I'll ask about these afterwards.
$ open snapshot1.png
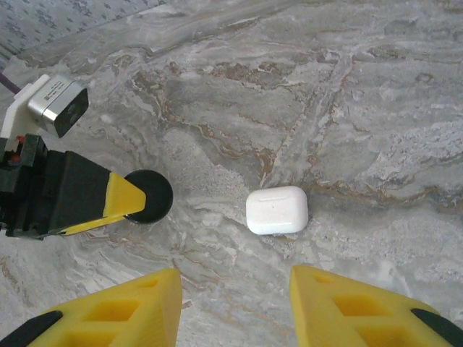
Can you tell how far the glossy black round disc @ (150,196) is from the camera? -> ~247 mm
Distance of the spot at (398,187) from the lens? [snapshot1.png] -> ~249 mm
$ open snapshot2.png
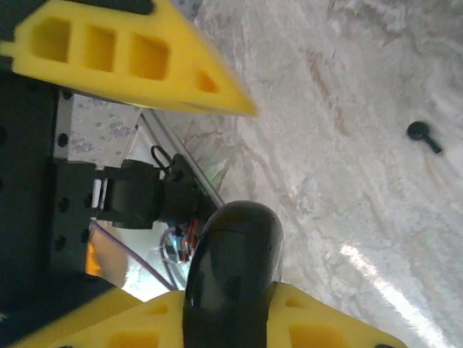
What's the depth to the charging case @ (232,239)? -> ~79 mm
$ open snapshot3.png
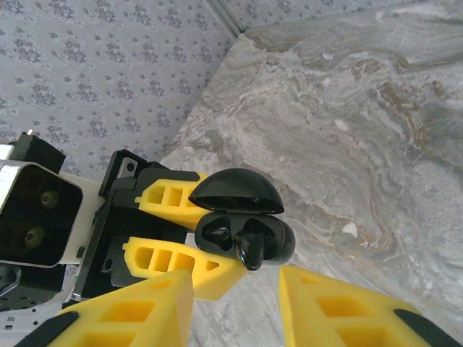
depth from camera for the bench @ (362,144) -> ~429 mm
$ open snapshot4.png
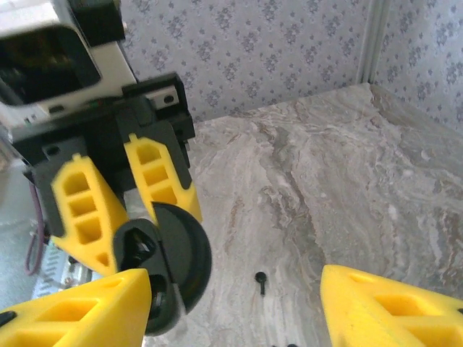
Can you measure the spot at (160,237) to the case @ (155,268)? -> ~13 mm
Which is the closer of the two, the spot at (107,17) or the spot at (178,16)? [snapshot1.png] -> the spot at (178,16)
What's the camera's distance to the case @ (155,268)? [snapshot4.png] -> ~113 mm
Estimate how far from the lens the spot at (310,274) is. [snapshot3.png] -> ~82 mm
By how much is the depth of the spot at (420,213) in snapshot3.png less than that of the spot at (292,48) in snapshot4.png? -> 417 mm
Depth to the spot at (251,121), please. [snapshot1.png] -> ~342 mm
